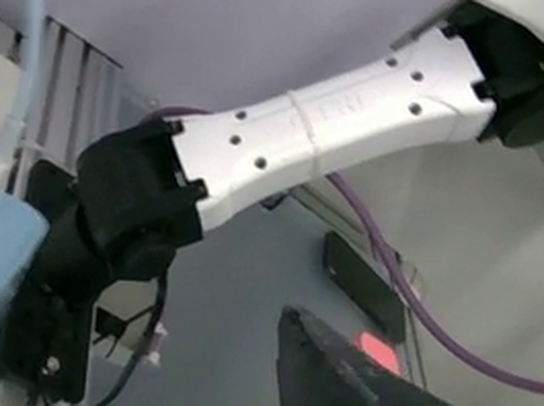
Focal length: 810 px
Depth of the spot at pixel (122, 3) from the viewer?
0.761 m.
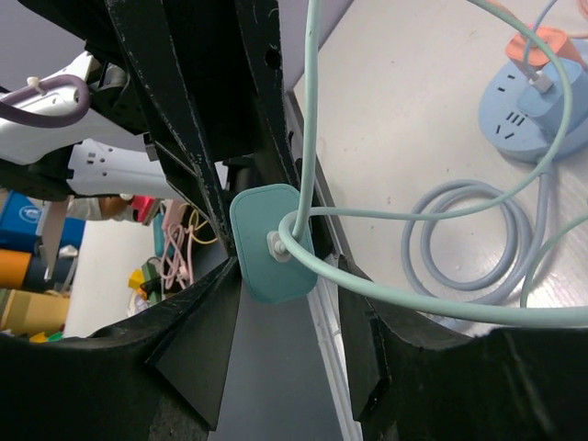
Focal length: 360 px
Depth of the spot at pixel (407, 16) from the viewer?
0.511 m.
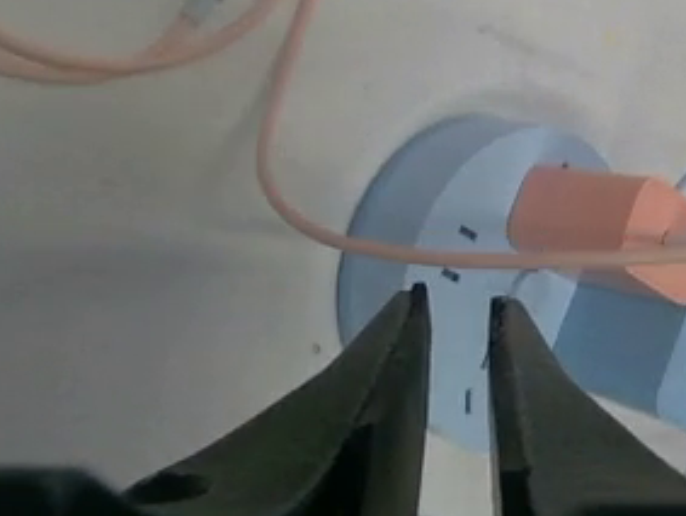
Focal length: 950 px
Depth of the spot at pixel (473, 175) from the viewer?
0.273 m.
